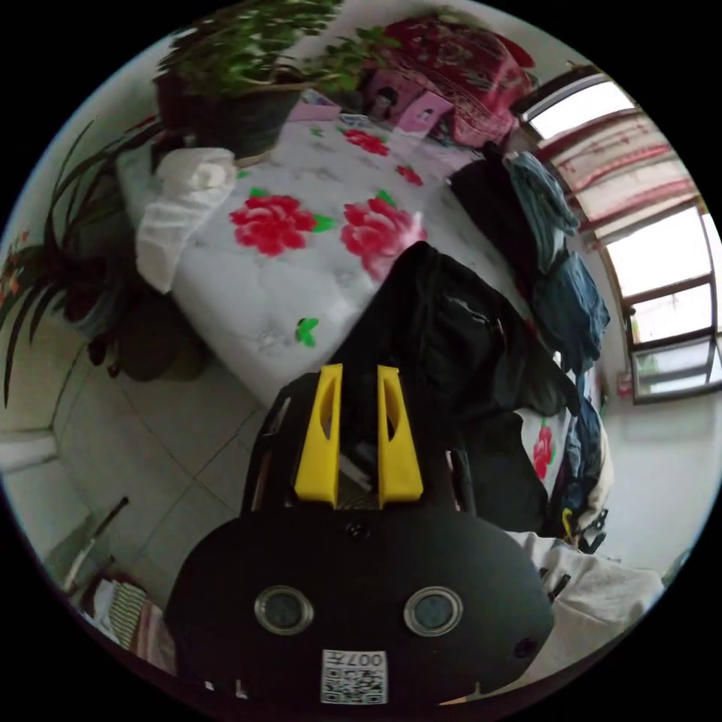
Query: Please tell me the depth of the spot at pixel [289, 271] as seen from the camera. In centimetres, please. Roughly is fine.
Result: I'd estimate 28 cm.
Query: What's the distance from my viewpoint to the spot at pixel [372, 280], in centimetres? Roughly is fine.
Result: It's 34 cm away.
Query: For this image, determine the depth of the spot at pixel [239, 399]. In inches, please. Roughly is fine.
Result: Roughly 39 in from the viewpoint.
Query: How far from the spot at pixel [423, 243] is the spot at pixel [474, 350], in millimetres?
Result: About 234 mm apart.
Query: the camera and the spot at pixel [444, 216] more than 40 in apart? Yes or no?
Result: No.
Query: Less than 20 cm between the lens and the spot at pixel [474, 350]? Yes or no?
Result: No.
